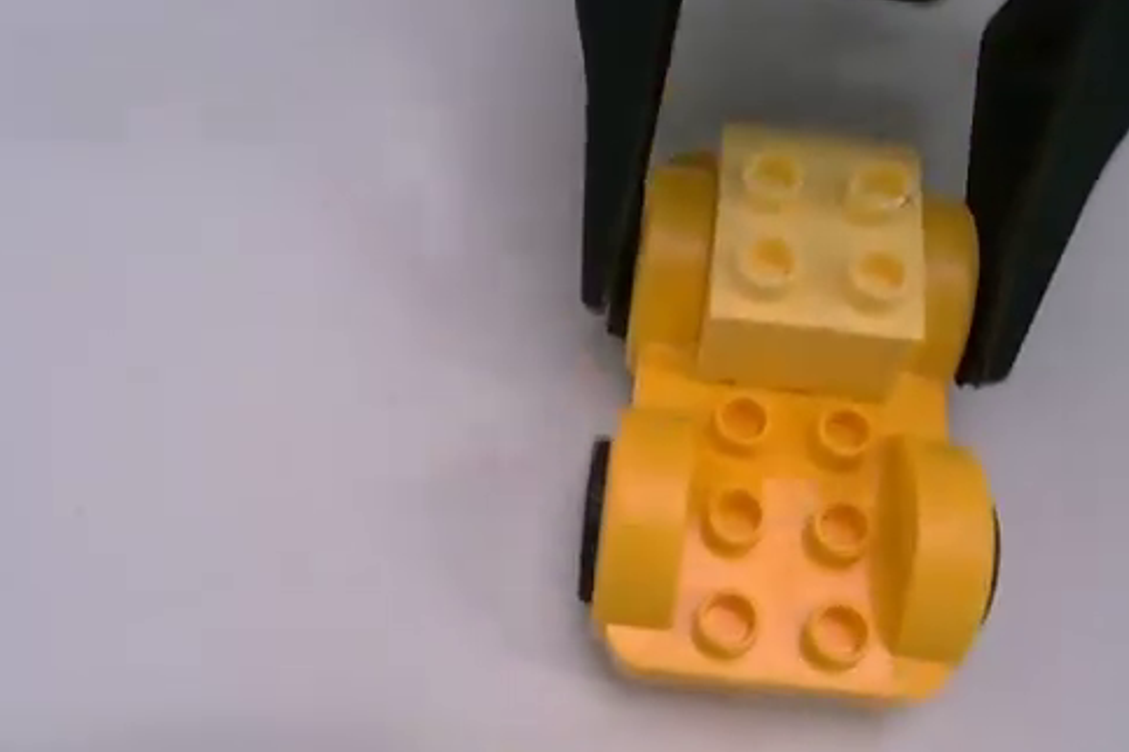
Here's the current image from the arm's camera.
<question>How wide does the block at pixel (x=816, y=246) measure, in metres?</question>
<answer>Looks like 0.032 metres.</answer>
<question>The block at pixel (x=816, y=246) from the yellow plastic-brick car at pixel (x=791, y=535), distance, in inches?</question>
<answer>That's roughly 1.7 inches.</answer>
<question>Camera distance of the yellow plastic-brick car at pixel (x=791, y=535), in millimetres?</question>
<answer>Estimated at 139 millimetres.</answer>
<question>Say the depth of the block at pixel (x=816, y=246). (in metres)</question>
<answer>Around 0.136 metres.</answer>
